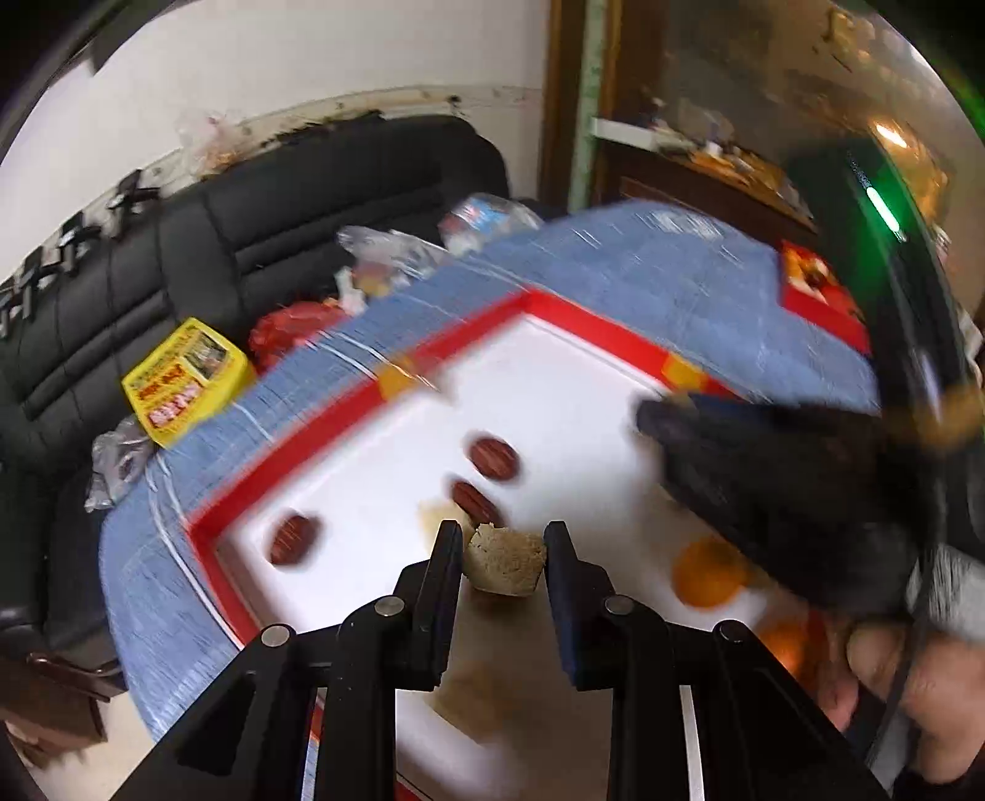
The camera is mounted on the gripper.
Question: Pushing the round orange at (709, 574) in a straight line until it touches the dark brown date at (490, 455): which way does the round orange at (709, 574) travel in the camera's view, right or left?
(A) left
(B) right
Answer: (A) left

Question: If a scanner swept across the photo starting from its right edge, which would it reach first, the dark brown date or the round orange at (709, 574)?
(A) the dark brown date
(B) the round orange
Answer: (B) the round orange

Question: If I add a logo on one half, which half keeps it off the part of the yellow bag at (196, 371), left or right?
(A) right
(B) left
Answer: (A) right

